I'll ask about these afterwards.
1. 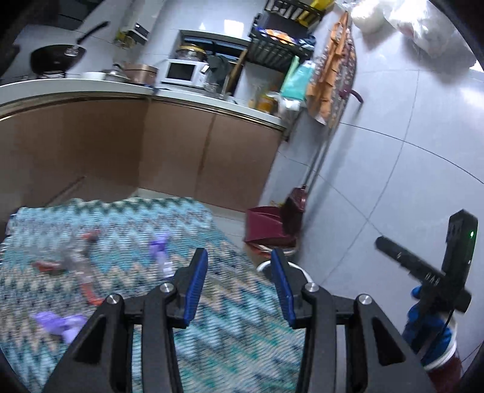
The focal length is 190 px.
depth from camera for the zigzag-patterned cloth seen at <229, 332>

About 24.4 centimetres.

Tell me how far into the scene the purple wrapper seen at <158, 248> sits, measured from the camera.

About 32.8 centimetres.

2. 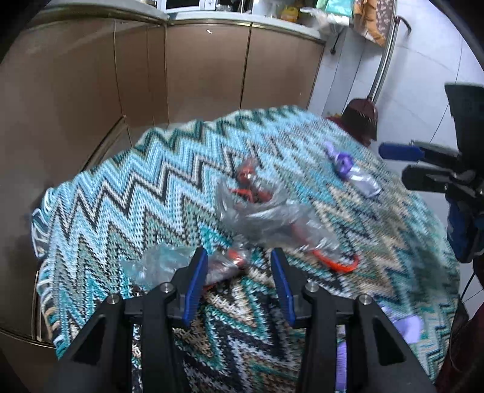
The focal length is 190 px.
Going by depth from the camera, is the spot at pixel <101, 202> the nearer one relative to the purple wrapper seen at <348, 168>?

Yes.

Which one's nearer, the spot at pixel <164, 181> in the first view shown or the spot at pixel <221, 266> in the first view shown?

The spot at pixel <221, 266> in the first view shown.

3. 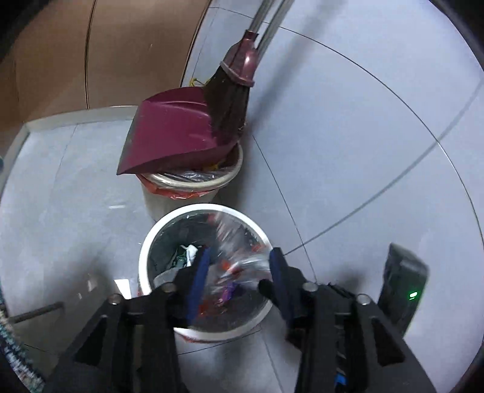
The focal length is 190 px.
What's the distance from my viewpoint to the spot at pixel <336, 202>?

About 27.2 centimetres.

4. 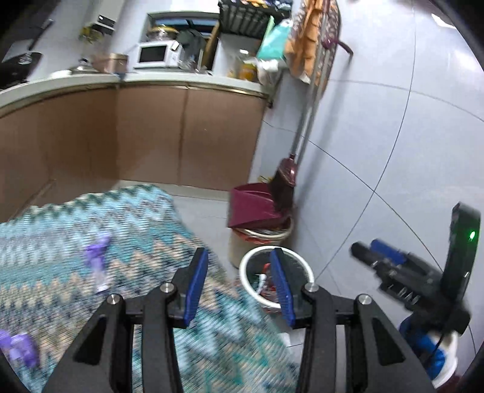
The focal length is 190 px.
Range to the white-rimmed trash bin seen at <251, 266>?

About 62.6 centimetres.

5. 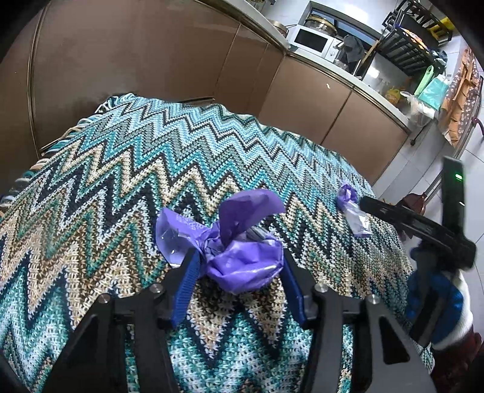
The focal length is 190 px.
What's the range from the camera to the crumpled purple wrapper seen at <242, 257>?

About 9.9 centimetres.

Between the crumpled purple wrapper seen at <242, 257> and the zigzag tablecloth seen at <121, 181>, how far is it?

About 13.3 centimetres.

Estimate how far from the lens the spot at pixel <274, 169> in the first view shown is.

About 118.5 centimetres.

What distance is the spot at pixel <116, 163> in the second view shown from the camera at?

About 21.0 centimetres.

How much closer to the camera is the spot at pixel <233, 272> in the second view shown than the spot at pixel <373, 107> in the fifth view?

62.9 centimetres.

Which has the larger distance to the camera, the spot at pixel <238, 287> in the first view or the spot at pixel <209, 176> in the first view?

The spot at pixel <209, 176> in the first view.

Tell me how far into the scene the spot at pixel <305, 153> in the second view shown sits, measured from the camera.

About 27.8 centimetres.

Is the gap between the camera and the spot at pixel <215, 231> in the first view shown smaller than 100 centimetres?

Yes.

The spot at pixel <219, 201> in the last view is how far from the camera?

About 17.6 centimetres.

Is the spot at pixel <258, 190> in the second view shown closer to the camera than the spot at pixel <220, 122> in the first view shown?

Yes.

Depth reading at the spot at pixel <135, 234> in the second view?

About 15.4 centimetres.

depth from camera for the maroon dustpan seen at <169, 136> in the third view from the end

About 35.1 centimetres.

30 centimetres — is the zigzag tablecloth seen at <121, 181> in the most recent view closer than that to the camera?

Yes.

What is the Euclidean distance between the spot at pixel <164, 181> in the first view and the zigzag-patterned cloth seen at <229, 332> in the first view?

About 117.3 centimetres.

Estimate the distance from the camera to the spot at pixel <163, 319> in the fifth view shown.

About 5.8 centimetres.

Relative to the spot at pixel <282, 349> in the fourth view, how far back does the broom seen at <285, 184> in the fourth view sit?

About 46.7 centimetres.

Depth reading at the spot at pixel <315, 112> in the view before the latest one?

About 55.7 centimetres.

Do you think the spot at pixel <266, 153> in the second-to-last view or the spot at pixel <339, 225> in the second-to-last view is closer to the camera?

The spot at pixel <339, 225> in the second-to-last view.

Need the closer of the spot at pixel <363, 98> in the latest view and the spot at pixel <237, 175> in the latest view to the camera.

The spot at pixel <237, 175> in the latest view.

